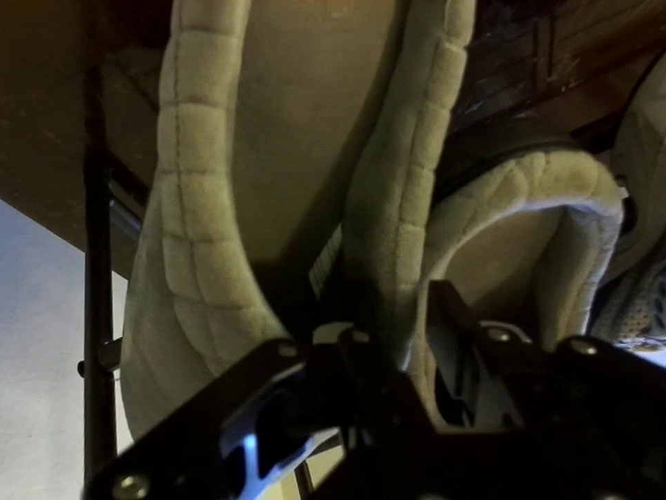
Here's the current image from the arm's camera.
1. Depth reading at the point at x=35, y=369, in m? Leave out the unit.
0.620
2. In the actual world, the point at x=35, y=369 is how far from the point at x=117, y=140, in m? Leave out the unit.
0.439
3. depth from camera for the point at x=117, y=140
I need it in m. Leave out the unit.
0.319
4. Find the depth of the point at x=30, y=140. I need it in m. Leave out the unit.
0.303
5. Estimate the distance between the camera and the point at x=54, y=462. I need it in m. Leave out the unit.
0.595
6. From the camera's point of view, which is nearer: the point at x=16, y=159 or the point at x=340, y=146?
point at x=340, y=146
7. How far from the camera would you say the point at x=69, y=59 is, in m? Leave out the unit.
0.268
